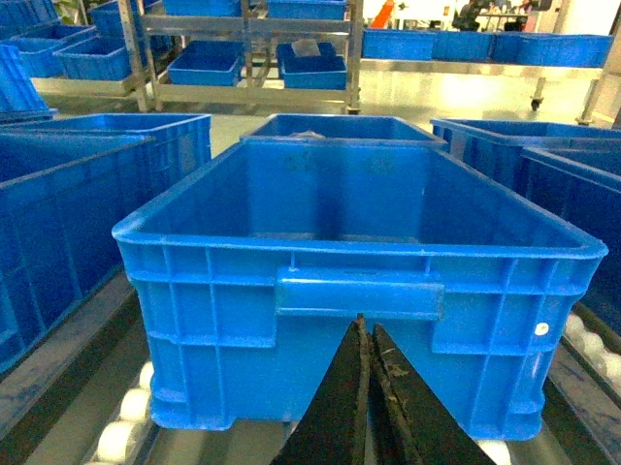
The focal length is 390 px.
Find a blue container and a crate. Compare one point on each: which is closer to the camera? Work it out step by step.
Blue container: at (462, 259), depth ≈ 24.0 cm
Crate: at (488, 145), depth ≈ 72.0 cm
Comparison: 24.0 < 72.0
Answer: blue container
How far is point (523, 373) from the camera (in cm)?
28.0
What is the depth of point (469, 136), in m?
0.807
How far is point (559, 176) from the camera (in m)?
0.546
